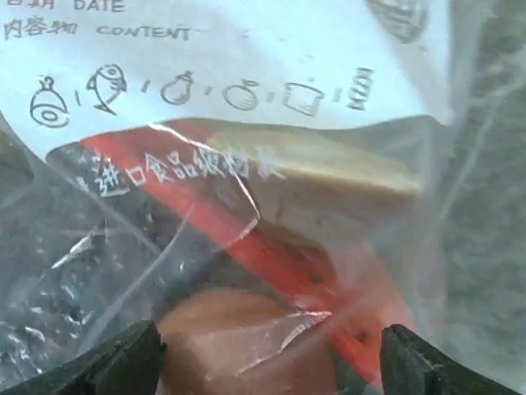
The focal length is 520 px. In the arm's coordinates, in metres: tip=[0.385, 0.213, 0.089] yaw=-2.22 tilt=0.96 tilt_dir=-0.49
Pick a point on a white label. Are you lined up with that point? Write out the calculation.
White label: at (299, 42)
Where the gripper would land if lowered vertically: (279, 328)
Gap right in the picture ≈ 0.012 m
Gap up in the picture ≈ 0.070 m
Picture right, in the arm's axes = (cos(yaw), sin(yaw)) = (cos(-2.22), sin(-2.22)) = (-0.605, -0.797)
Picture up, in the arm's axes = (-sin(yaw), cos(yaw)) = (0.797, -0.605)
Move = gap right × picture right + gap up × picture up = 0.012 × (-0.605, -0.797) + 0.070 × (0.797, -0.605) = (0.049, -0.052) m
New position = tip + move = (0.385, 0.213) + (0.049, -0.052) = (0.434, 0.161) m
Distance to move = √(0.049² + (-0.052)²) = 0.071 m
Lined up (within 0.02 m)? 0.071 ≥ 0.02, so no
